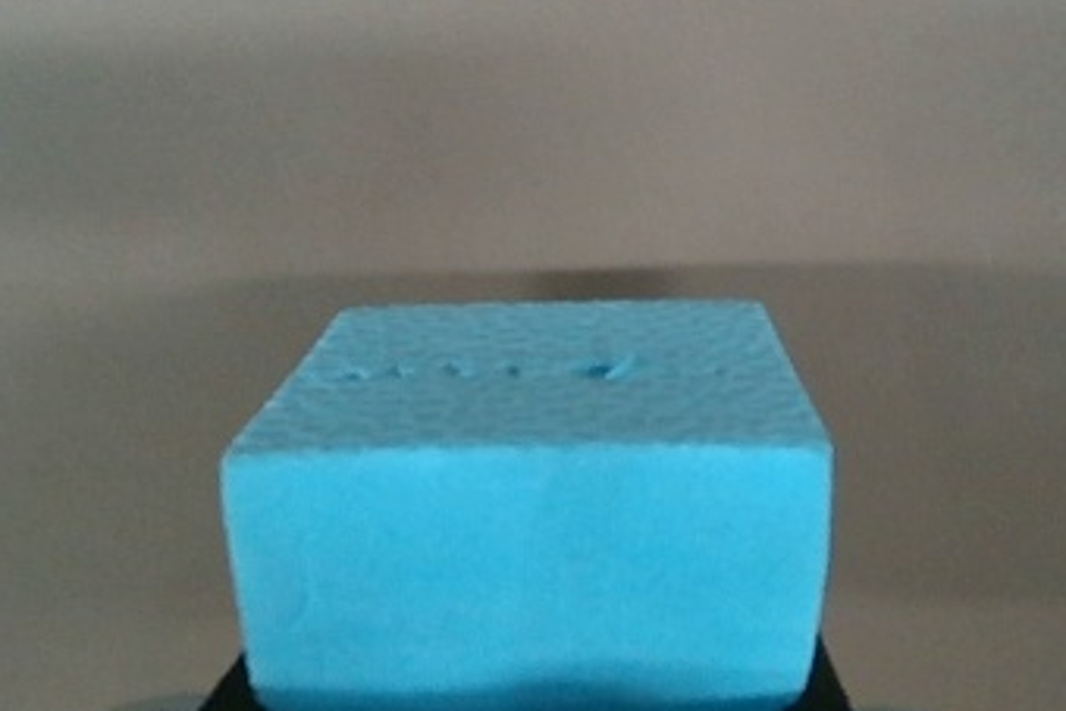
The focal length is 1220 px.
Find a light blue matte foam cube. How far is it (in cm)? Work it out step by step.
Position in the image: (528, 527)
Endpoints: (242, 627), (816, 627)
Size in the image = 816 - 242 = 574 px
Real size ≈ 5.5 cm
Distance from the camera = focal length * real size / size in the image = 1220 * 5.5 / 574 = 11.7 cm
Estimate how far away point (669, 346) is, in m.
0.144
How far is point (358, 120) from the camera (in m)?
0.206
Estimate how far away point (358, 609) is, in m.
0.115
